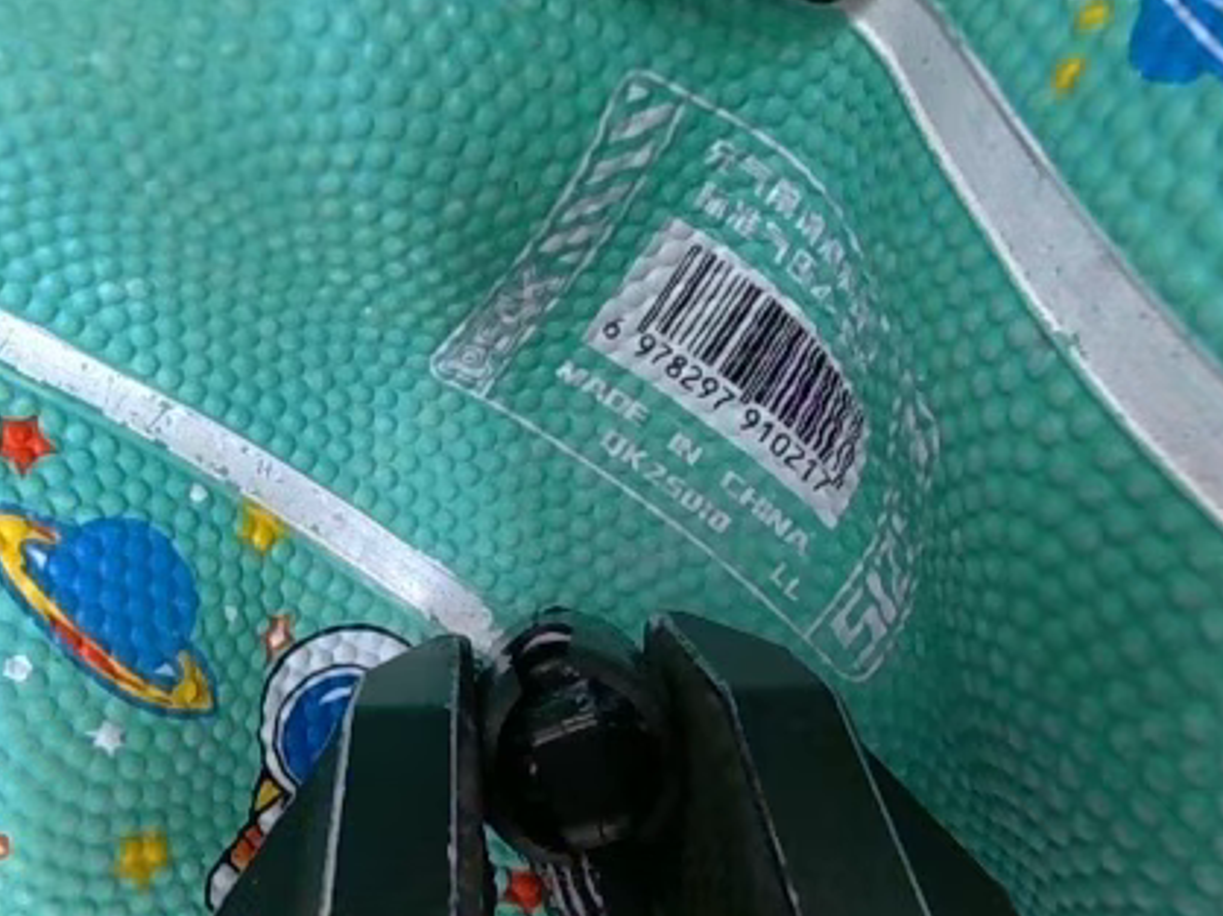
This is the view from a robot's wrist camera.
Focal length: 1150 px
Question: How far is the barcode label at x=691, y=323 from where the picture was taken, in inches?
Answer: 4.0

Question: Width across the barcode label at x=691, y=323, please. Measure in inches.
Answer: 0.5

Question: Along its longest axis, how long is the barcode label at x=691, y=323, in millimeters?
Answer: 26

